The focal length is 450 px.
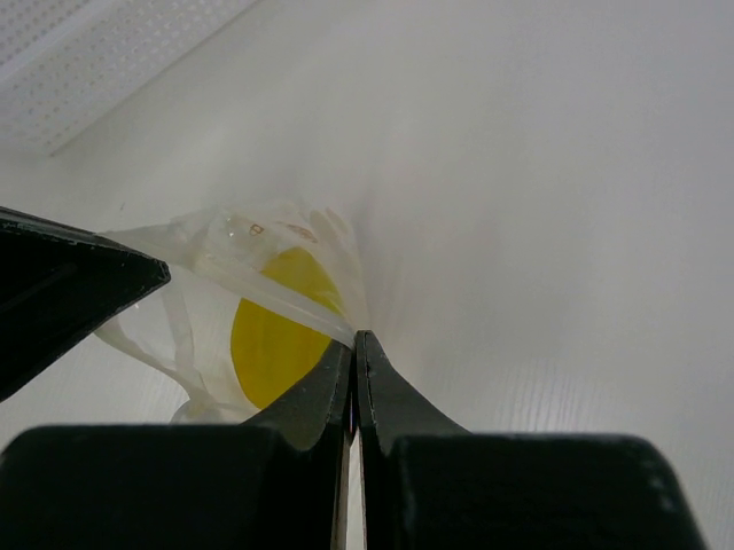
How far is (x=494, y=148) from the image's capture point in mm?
332

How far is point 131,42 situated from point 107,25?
0.033m

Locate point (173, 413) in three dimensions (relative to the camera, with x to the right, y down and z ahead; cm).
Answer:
(-13.9, 9.6, 32.1)

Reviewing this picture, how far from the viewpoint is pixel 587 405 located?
0.948ft

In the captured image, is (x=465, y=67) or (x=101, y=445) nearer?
(x=101, y=445)

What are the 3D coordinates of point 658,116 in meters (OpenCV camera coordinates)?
(0.212, -0.118, 0.322)

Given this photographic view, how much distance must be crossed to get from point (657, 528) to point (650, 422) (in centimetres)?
30.8

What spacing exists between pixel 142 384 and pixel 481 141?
1.012ft

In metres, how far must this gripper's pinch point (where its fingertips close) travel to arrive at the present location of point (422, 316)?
0.170

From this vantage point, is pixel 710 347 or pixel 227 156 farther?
pixel 227 156

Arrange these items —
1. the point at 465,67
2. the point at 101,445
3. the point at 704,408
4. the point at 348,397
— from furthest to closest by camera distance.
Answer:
the point at 465,67 > the point at 704,408 > the point at 348,397 > the point at 101,445

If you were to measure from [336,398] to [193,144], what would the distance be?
33.2cm

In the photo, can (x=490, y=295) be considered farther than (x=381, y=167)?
No

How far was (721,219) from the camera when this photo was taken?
0.990 feet

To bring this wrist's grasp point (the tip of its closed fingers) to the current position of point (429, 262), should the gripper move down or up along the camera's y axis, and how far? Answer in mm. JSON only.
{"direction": "up", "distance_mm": 31}

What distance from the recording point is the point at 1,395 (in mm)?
136

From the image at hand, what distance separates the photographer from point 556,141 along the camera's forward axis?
32.7 centimetres

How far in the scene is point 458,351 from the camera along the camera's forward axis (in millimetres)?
306

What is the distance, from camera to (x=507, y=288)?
31.0 cm

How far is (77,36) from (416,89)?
23.2cm

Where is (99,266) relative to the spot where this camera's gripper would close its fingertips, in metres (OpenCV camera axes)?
(-0.091, -0.025, 0.009)

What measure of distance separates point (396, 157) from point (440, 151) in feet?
0.111

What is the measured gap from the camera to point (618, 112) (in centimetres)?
32.6

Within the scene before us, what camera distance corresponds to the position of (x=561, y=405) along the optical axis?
0.291 meters

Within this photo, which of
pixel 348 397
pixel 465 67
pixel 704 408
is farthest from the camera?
pixel 465 67

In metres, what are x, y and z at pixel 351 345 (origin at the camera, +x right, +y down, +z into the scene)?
(-0.004, 0.019, 0.131)

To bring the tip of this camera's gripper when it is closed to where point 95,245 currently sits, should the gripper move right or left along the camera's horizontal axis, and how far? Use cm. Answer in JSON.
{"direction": "left", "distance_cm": 9.1}
